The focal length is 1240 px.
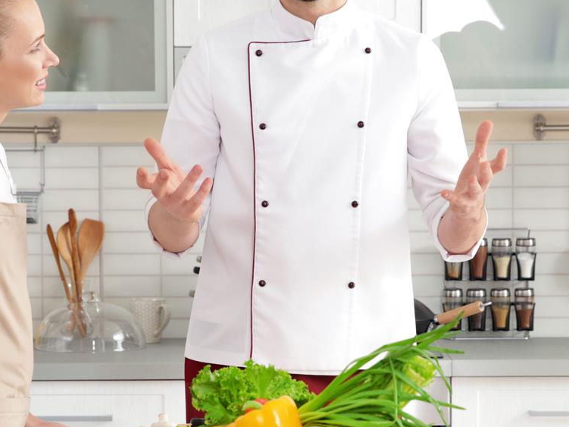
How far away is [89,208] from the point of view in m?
3.93

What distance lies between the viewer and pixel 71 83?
3590 mm

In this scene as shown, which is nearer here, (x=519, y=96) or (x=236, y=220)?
(x=236, y=220)

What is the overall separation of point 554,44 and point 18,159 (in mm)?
1668

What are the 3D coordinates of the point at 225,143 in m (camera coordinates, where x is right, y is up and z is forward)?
(-0.12, 0.14, 2.53)

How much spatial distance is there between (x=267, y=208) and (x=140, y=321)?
1.35 m

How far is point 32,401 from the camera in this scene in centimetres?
335

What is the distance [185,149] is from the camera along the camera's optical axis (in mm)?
2539

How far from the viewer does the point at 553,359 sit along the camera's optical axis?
135 inches

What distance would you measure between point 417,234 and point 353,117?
59.8 inches

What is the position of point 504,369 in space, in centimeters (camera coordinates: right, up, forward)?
(61, -43, 342)

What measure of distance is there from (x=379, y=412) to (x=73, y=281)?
7.89 feet

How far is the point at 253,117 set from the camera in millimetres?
2487

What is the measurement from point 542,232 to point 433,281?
15.1 inches

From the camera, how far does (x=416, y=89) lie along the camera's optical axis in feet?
8.25

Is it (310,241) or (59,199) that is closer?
(310,241)

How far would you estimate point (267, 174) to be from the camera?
2483mm

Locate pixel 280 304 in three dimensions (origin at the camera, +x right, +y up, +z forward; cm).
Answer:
(-1, -18, 244)

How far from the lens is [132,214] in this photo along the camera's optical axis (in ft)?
12.9

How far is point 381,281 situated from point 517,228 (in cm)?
160

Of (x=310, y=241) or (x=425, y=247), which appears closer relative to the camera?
(x=310, y=241)
